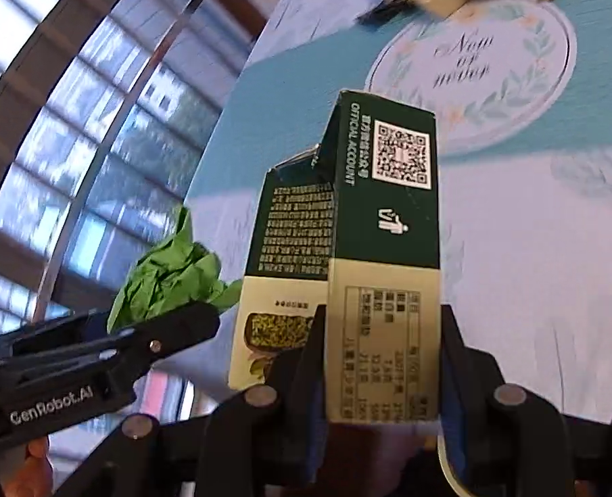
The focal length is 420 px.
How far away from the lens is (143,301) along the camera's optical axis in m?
0.199

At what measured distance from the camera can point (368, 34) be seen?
421 millimetres

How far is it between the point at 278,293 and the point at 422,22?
0.360m

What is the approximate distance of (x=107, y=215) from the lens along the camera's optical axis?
0.728 metres

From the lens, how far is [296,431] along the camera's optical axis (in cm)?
7.7

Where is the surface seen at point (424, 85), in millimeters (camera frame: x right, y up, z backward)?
(101, 143, -332)

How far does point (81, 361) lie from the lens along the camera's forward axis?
0.445ft

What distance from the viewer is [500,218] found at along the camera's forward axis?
242 mm

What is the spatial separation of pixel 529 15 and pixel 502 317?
0.272 m

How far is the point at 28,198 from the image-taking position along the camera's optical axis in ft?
2.014

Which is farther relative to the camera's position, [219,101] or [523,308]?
[219,101]

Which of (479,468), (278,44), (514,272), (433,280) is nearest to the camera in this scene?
(479,468)

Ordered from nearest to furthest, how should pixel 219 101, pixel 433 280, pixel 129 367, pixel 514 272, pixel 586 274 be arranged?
pixel 433 280
pixel 129 367
pixel 586 274
pixel 514 272
pixel 219 101

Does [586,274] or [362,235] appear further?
[586,274]

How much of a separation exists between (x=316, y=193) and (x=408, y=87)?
0.834ft

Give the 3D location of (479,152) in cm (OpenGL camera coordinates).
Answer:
(12.3, 6.8, -27.1)

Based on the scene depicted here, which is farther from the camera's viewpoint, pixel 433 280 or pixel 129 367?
pixel 129 367

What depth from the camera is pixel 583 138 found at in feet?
0.720

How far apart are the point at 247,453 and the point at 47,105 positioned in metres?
0.782

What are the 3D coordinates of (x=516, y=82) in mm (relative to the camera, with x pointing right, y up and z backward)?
(160, 129, -271)

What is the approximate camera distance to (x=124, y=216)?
75.5cm

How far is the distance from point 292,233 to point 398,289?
0.184 feet

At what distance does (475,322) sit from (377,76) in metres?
0.263
